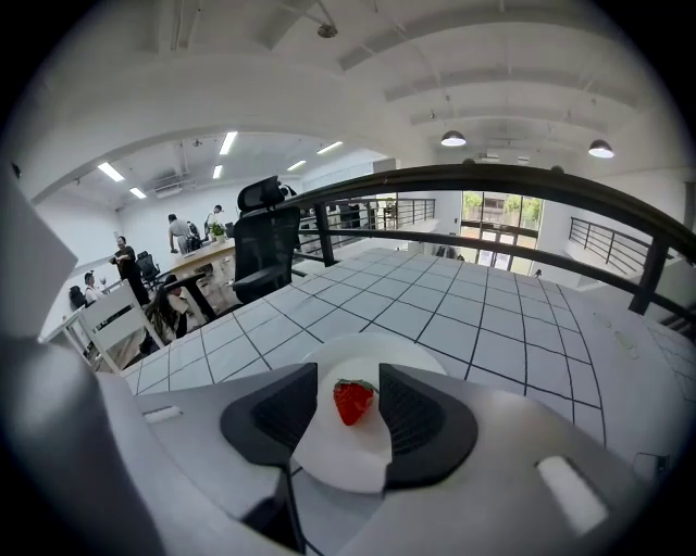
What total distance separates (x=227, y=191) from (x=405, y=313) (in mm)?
6911

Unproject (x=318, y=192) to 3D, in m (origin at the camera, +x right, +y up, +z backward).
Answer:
(-0.157, 0.458, -0.780)

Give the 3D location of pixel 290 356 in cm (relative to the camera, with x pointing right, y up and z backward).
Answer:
(-7.1, -9.3, -18.6)

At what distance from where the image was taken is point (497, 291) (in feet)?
0.803

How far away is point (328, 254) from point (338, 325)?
2.559ft

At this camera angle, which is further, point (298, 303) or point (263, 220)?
point (263, 220)

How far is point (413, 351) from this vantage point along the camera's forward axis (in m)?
0.162

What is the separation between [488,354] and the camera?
5.69 inches

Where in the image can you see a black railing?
(512,184)

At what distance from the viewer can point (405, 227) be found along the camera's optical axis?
489.6cm

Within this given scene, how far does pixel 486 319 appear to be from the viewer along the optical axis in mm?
191

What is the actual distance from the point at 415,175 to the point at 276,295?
536mm

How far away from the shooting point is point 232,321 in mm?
257

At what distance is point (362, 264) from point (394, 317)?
22.6 centimetres

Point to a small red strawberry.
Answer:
[352, 400]

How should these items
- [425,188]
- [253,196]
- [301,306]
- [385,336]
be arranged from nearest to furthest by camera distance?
[385,336]
[301,306]
[425,188]
[253,196]

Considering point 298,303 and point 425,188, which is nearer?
point 298,303

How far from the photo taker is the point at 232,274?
302.2cm

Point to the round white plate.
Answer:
(347, 462)

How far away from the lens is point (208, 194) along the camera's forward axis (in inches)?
162.14
